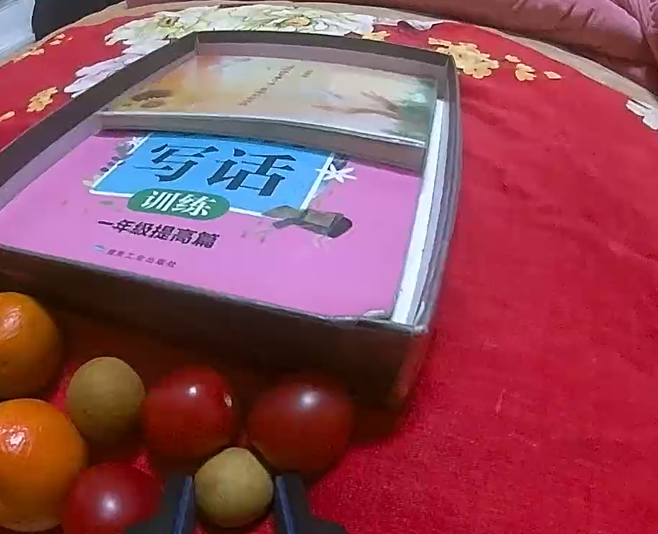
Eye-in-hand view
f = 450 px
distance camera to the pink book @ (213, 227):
19 centimeters
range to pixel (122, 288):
13 centimeters
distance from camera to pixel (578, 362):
15 centimeters
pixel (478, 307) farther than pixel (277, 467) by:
5 centimeters
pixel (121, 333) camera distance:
15 centimeters
